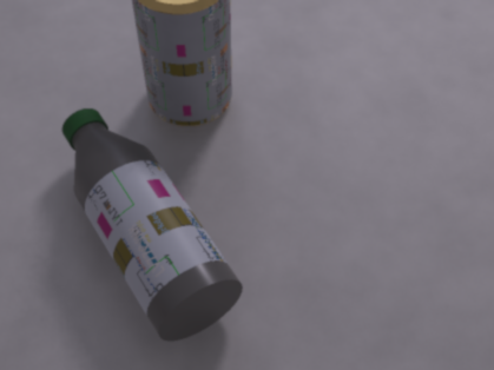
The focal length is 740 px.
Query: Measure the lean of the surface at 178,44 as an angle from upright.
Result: 0°
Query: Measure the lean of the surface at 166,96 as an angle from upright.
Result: 0°
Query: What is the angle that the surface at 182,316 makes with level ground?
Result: 90°
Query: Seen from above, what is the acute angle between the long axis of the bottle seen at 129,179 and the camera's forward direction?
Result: 33°
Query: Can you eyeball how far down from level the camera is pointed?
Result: 56°
